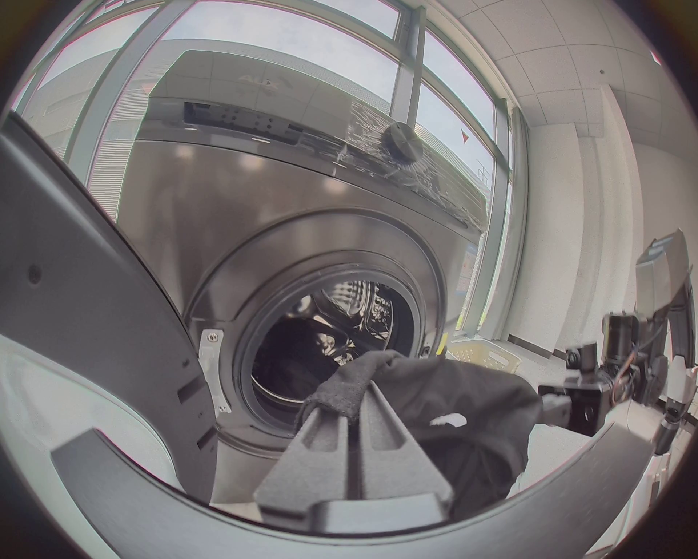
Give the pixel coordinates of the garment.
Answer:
(436,401)

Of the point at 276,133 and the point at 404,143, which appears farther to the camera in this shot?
the point at 404,143

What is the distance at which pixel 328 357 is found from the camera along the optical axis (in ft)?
1.87

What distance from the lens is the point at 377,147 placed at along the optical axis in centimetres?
19.6

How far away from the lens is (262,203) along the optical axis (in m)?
0.16

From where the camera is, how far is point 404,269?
11.14 inches

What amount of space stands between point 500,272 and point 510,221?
0.56 m

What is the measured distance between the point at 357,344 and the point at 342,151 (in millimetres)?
555

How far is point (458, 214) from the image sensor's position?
30.0 cm

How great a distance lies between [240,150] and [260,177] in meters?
0.03

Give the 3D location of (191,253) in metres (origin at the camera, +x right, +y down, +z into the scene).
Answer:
(-0.144, -0.025, 0.144)

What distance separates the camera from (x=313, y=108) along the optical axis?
0.15 m

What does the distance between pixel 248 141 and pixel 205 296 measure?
0.509 feet

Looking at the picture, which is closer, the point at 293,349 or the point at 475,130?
the point at 293,349

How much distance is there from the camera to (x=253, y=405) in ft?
0.69

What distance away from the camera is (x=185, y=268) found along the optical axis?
0.473 feet

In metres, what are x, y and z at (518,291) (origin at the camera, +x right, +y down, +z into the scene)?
(1.939, 0.132, 1.697)

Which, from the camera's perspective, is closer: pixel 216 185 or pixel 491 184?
pixel 216 185
